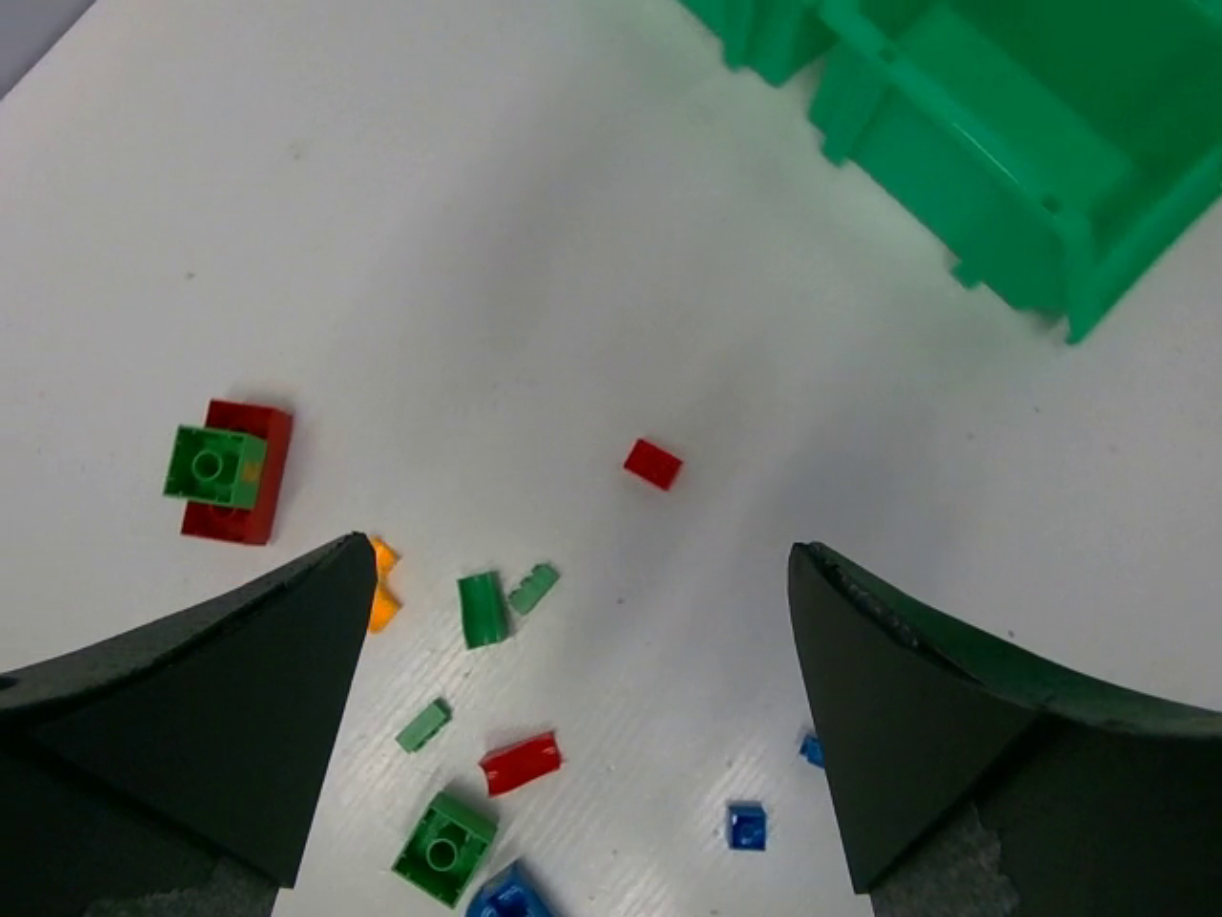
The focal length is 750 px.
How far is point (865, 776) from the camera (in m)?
0.106
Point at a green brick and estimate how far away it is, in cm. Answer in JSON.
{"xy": [214, 463], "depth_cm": 32.8}
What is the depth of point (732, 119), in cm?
38.0
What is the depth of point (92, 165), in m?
0.382
